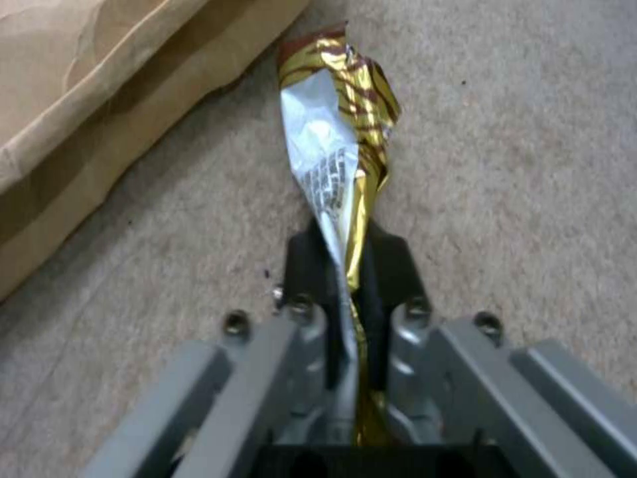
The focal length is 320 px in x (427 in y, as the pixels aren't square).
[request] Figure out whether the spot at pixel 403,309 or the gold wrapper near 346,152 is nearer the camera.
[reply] I'd say the spot at pixel 403,309.
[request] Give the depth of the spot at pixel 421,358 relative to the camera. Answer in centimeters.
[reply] Estimated at 9.0 cm.
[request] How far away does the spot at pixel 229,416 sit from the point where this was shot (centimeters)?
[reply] 6.4 cm or so.
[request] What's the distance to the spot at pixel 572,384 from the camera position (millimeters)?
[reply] Close to 71 mm.
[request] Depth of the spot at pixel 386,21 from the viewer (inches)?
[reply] The camera is 8.3 in from the spot at pixel 386,21.
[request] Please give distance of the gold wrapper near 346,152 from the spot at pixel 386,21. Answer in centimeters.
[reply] 12.8 cm
